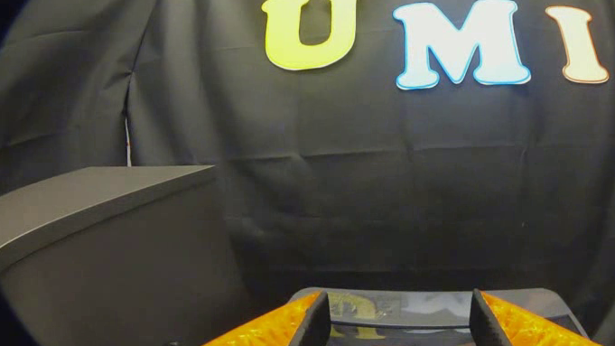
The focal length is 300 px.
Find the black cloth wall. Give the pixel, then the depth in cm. (408, 188), 72cm
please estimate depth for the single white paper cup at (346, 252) I can't tell, because I don't see any single white paper cup.
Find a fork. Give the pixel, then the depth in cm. I can't tell, because I don't see any fork.
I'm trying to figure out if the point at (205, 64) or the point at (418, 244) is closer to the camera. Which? the point at (418, 244)
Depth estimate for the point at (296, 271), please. 88cm
